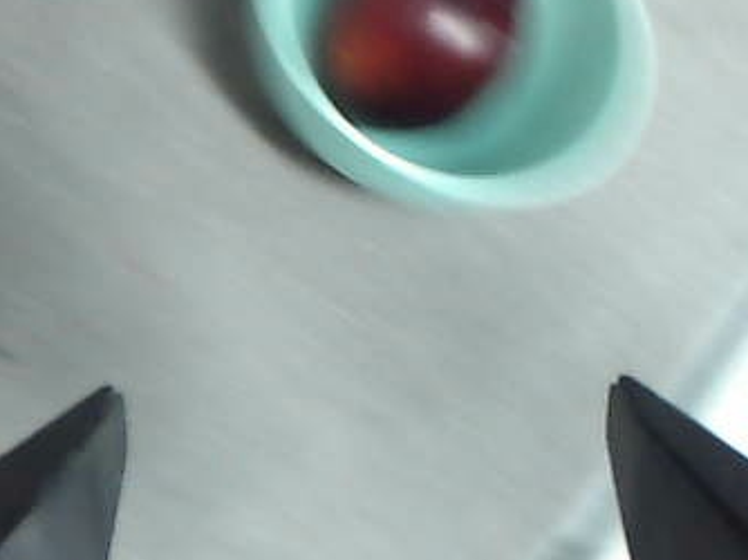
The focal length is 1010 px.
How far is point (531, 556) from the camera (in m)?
0.299
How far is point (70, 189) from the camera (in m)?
0.289
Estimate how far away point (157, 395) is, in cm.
27.7
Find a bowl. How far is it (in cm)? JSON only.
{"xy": [578, 108], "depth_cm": 32.2}
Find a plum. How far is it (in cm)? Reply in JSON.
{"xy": [415, 32], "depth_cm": 30.1}
